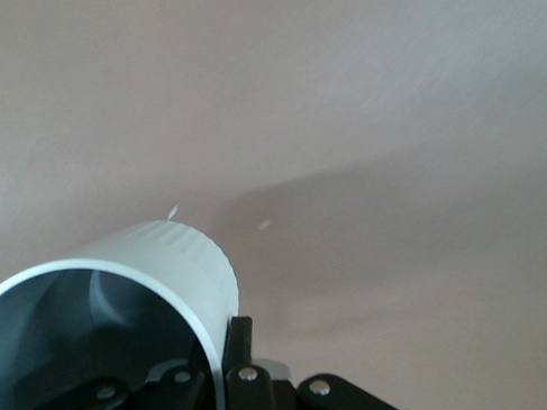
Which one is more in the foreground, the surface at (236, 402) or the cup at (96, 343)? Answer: the surface at (236, 402)
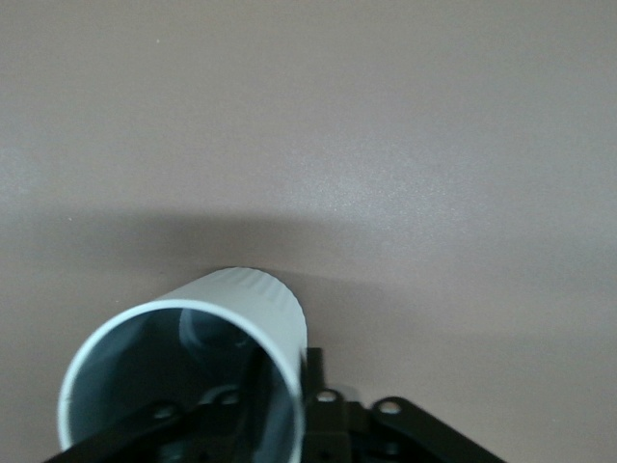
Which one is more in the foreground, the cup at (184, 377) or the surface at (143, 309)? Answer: the surface at (143, 309)
